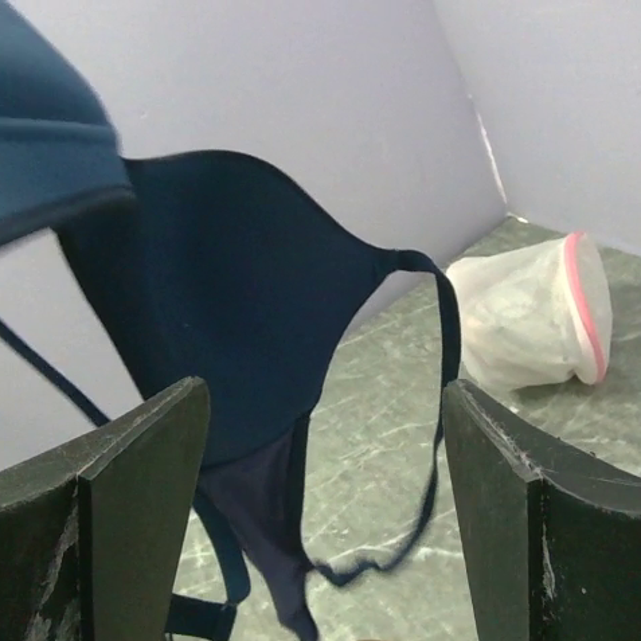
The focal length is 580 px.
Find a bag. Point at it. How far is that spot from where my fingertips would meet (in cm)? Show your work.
Where the fingertips would meet: pixel (325, 393), depth: about 14.9 cm
Bag: pixel (532, 292), depth: about 58.1 cm
Ahead = object depth - fingertip depth = 58.1 - 14.9 = 43.2 cm
Right of the fingertips: about 19.0 cm
Down from the fingertips: about -4.6 cm
Straight-line distance = sqrt(ahead^2 + right^2 + down^2) = sqrt(43.2^2 + 19.0^2 + (-4.6)^2) = 47.4 cm
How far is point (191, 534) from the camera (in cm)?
71.5
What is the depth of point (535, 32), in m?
0.680
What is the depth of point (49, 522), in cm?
7.2
